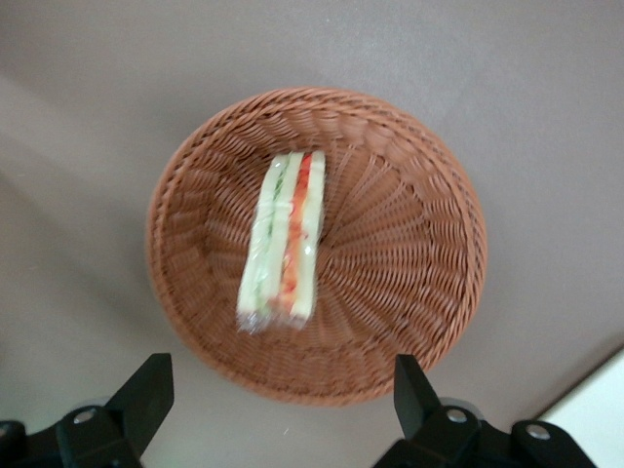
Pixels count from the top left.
Q: Which lies at the greater depth: the basket or the sandwich?
A. the sandwich B. the basket
A: B.
Q: Am I right that the sandwich is wider than 3.2cm?
A. No B. Yes
A: B.
Q: Kindly provide the distance between the basket at (x=409, y=244) and the sandwich at (x=283, y=240).
A. 13.6cm B. 6.9cm
A: A.
